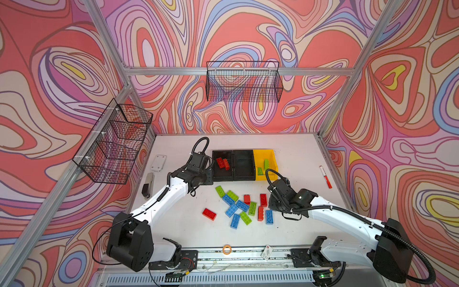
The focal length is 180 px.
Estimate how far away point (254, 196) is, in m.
0.93
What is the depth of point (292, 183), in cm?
99.5
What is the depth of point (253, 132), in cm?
128.9
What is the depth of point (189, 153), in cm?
67.3
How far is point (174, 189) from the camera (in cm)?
53.6
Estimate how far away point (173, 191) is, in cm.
52.6
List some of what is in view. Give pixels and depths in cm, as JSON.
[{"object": "orange rubber ring", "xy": [226, 245], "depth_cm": 77.2}, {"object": "white plastic plate", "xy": [159, 161], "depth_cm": 107.3}]
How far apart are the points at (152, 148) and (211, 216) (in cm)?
63.2
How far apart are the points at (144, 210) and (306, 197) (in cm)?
49.3
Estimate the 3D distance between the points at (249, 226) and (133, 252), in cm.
55.3
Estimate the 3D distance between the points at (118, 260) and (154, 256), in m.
0.13
